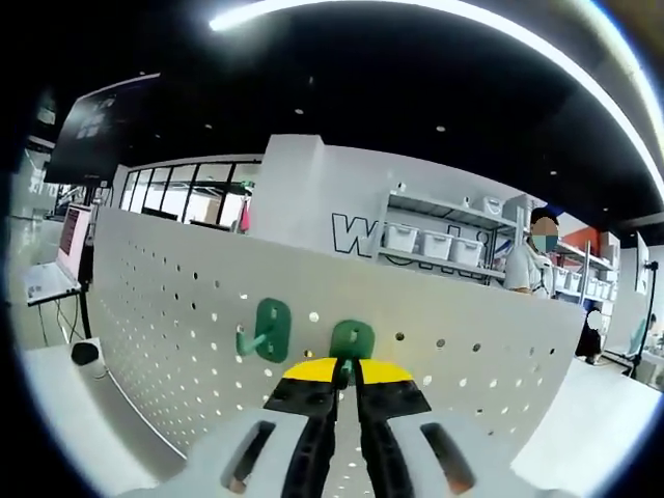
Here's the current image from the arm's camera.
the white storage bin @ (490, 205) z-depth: 2007 mm.
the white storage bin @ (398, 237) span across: 295 mm.
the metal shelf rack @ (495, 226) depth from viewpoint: 2159 mm.
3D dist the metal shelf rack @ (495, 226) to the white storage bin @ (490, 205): 317 mm.
